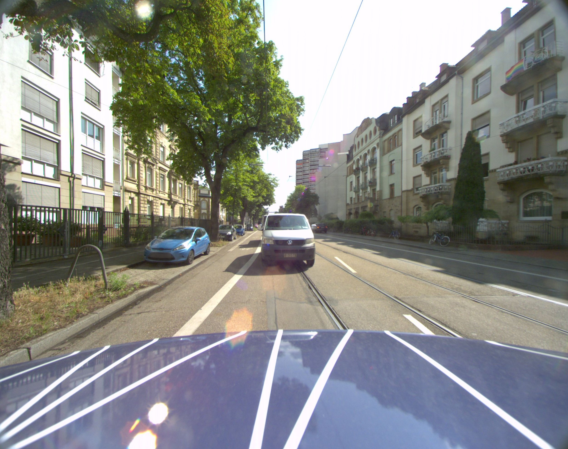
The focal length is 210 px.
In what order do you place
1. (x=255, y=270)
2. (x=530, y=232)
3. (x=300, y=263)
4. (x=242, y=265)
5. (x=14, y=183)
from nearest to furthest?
(x=300, y=263), (x=255, y=270), (x=242, y=265), (x=14, y=183), (x=530, y=232)

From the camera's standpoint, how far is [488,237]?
15.8 meters

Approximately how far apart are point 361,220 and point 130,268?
2556 centimetres

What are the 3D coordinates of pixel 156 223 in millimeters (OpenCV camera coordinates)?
(-9172, -70, 14757)

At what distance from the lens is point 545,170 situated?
1286 cm

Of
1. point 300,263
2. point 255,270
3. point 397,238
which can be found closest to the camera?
point 300,263

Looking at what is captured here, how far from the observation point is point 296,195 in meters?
77.5

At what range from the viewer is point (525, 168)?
1378cm

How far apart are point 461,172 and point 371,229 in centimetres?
1421

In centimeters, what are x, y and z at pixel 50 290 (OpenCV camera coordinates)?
(-554, 157, 481)

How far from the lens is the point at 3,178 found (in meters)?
10.7

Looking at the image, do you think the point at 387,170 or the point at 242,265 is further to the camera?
the point at 387,170

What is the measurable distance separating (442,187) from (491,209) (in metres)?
4.31

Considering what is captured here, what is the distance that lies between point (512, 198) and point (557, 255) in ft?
22.5

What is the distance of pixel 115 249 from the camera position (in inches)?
429

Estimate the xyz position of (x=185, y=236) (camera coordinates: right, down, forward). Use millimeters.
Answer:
(-4948, 620, 10301)

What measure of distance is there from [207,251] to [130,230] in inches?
218

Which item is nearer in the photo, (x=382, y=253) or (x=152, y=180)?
(x=382, y=253)

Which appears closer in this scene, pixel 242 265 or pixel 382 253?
pixel 242 265

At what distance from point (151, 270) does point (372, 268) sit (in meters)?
8.03

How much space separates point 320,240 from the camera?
1942 centimetres

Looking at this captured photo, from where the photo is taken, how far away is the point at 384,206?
32517 millimetres

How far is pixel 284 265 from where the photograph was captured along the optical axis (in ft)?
26.5
